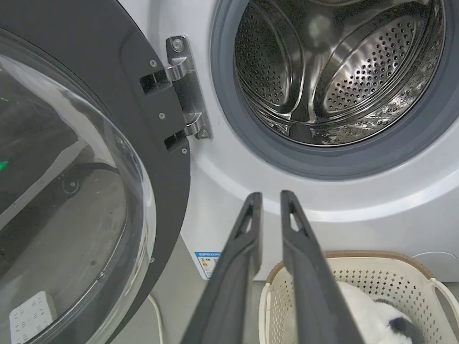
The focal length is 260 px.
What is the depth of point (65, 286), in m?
0.292
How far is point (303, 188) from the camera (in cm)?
44.8
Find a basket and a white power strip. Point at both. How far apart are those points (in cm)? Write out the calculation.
Basket: pixel (387, 274), depth: about 51.4 cm
White power strip: pixel (32, 316), depth: about 27.0 cm
Offset across the image: about 49.4 cm
Depth offset = 51.4 - 27.0 = 24.4 cm
Straight-line distance = sqrt(offset across the image^2 + depth offset^2) = sqrt(49.4^2 + 24.4^2) = 55.1 cm
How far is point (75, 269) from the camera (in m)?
0.296
